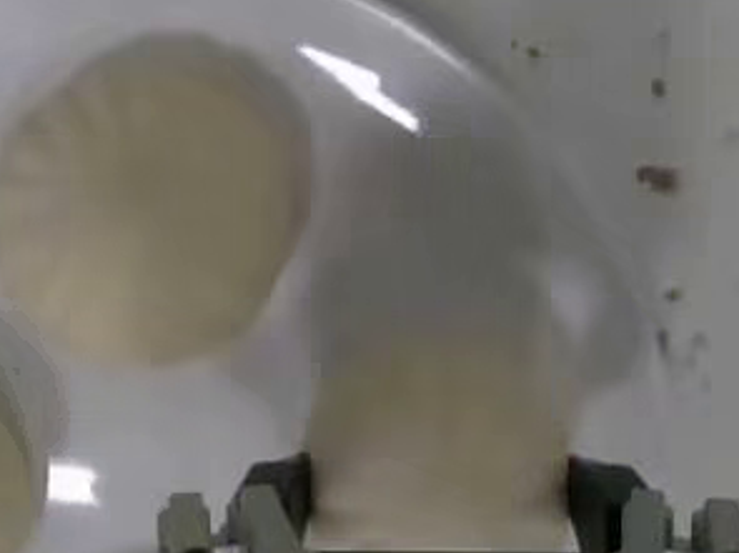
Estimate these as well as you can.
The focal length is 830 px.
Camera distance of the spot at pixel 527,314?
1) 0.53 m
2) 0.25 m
2)
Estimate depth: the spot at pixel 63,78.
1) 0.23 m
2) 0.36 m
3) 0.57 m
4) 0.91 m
1)
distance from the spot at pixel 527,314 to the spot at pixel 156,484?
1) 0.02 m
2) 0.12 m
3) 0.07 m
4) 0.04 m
2)
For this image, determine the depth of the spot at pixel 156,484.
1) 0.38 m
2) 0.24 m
2)
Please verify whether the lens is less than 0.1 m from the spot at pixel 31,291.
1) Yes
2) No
2)
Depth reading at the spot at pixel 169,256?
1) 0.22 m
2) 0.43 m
1)
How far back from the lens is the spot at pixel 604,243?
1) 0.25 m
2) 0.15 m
1)
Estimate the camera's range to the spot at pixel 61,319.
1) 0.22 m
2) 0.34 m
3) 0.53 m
1)
